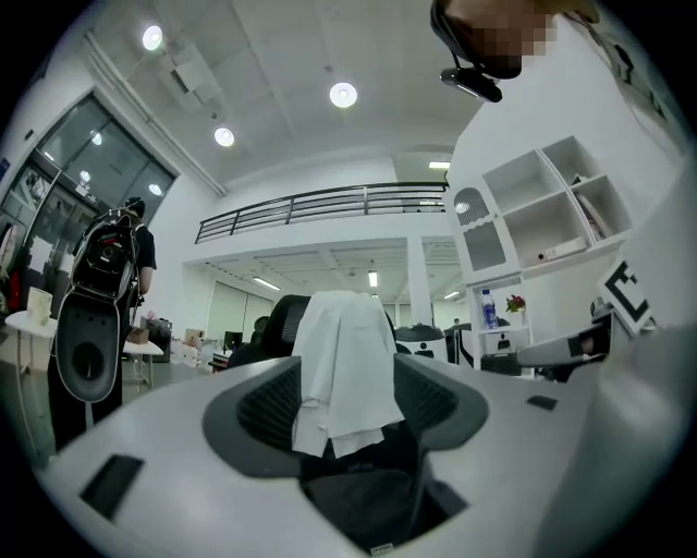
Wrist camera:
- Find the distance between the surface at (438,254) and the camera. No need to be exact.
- About 3.3 metres
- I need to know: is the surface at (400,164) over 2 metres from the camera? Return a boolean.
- True
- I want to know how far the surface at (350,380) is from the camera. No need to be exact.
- About 0.3 metres
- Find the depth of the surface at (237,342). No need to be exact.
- About 4.3 metres
